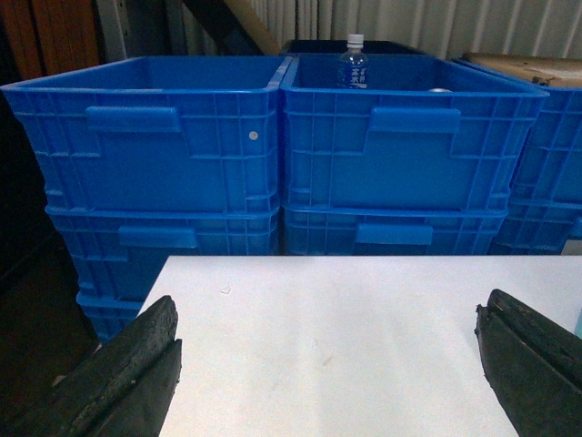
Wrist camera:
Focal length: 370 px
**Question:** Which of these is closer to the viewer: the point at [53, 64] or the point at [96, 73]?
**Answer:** Going with the point at [96, 73].

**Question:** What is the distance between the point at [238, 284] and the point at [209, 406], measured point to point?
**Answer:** Looks like 0.162 m.

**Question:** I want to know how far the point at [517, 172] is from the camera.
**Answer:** Around 0.520 m.

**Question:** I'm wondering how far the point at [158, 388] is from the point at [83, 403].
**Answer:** About 0.024 m, straight-line.

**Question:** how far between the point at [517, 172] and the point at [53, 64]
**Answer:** Roughly 0.919 m in a straight line.

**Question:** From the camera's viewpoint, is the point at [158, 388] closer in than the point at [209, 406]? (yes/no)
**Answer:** yes

